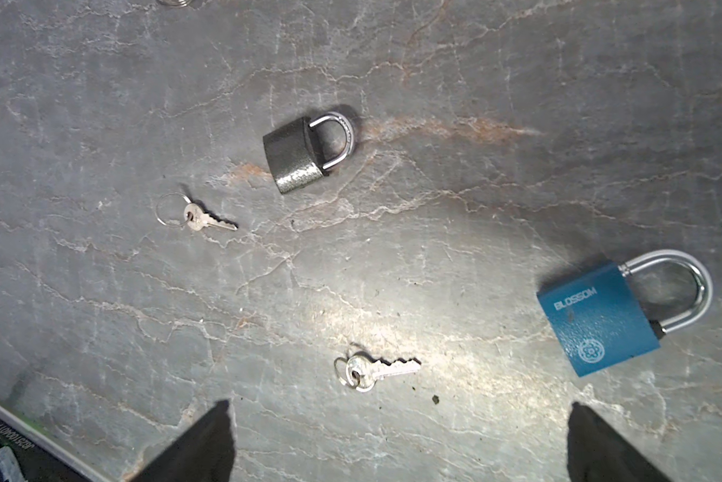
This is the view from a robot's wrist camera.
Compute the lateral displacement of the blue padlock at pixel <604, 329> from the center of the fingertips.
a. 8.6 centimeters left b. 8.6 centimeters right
b
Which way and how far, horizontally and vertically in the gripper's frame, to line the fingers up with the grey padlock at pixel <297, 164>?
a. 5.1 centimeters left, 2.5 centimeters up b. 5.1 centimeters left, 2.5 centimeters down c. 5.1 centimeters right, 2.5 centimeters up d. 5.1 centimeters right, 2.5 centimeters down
a
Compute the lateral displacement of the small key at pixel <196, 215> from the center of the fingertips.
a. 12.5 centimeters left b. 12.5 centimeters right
a
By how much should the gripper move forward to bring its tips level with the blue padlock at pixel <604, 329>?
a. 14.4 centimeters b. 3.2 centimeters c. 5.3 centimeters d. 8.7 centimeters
c
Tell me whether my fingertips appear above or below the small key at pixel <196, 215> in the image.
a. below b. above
a
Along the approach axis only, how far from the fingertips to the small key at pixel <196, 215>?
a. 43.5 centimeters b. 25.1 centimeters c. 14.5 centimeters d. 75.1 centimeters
c
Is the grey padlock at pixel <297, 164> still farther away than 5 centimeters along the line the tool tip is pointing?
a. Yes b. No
a
